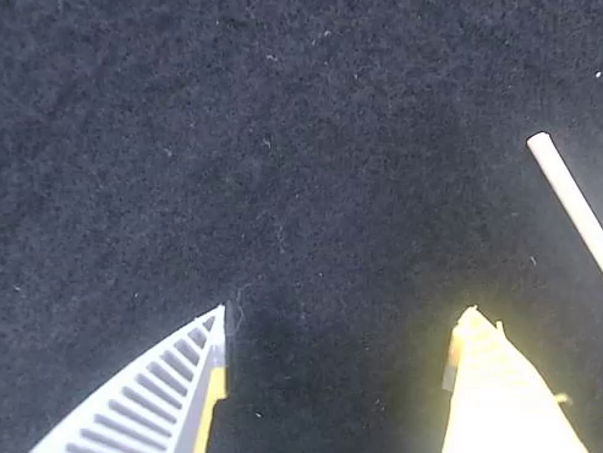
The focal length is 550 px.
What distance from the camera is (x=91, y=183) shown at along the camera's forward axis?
0.140 metres

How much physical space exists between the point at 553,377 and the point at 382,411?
56mm

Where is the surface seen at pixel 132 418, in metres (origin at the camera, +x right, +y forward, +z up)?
(-0.027, 0.089, -0.031)

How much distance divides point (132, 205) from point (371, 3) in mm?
87

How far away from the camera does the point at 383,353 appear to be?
15.8 centimetres

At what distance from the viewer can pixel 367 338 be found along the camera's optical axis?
0.157 meters

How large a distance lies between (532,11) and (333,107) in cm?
7.0

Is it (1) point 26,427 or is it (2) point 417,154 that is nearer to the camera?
(1) point 26,427

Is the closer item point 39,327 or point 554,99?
point 39,327

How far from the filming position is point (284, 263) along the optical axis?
152 mm

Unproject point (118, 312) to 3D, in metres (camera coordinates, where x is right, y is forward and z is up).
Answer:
(-0.047, 0.141, -0.022)

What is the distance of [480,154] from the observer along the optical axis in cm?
16.6

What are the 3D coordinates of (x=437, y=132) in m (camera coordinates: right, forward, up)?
(0.039, 0.163, 0.027)

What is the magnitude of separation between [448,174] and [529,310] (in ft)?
0.159

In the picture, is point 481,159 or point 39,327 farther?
point 481,159

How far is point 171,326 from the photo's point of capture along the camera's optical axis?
144 millimetres

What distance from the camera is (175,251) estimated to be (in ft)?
0.476

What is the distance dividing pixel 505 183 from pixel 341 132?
0.173 ft

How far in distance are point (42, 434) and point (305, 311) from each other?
0.073 m

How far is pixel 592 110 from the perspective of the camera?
17.5 centimetres

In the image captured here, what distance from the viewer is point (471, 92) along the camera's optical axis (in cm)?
16.6
